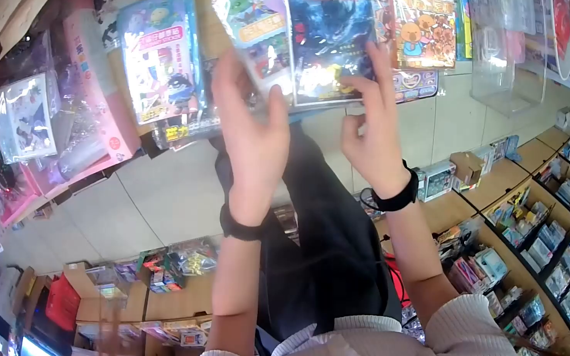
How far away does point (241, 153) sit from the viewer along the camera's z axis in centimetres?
21.4

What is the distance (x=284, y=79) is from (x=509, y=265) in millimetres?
1721

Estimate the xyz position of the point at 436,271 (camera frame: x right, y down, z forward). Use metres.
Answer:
(0.221, 0.140, 0.280)

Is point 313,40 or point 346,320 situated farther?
point 346,320

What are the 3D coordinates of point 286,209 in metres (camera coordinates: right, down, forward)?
(0.006, 0.164, 1.250)

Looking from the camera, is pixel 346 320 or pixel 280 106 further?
pixel 346 320

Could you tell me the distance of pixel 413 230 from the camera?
28.8 centimetres

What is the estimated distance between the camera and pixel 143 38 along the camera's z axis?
194mm

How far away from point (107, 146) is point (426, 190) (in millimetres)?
1664

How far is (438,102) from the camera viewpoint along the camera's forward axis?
1166 millimetres

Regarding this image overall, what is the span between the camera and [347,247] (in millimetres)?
468

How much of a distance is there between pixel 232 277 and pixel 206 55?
26.9 cm

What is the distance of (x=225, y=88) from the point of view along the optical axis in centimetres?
20.2

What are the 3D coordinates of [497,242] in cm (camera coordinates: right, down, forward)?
(146.0, 46.2, 110.7)

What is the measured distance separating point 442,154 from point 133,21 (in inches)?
69.07

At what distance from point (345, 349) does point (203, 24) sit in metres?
0.40

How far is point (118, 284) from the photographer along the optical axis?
1.21 meters

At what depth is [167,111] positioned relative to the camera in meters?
0.24

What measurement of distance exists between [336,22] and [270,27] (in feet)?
0.22

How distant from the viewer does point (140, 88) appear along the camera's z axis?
0.734ft
